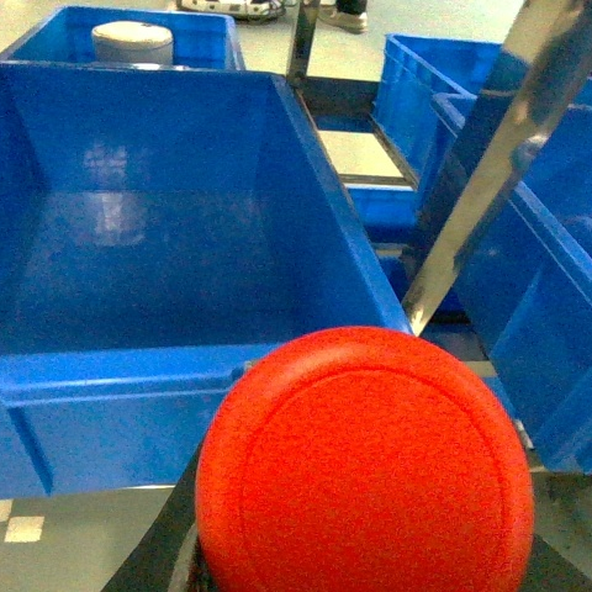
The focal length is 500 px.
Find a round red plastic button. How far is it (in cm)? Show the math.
Location: (366, 463)
Opposite edges: (199, 459), (526, 459)
Size in the image = 526 - 199 = 327 px
Physical size ≈ 4.2 cm
Distance = focal length × physical size / size in the image = 500 × 4.2 / 327 = 6.4 cm
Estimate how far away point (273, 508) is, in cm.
6.1
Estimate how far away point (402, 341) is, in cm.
6.3
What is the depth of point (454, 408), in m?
0.062
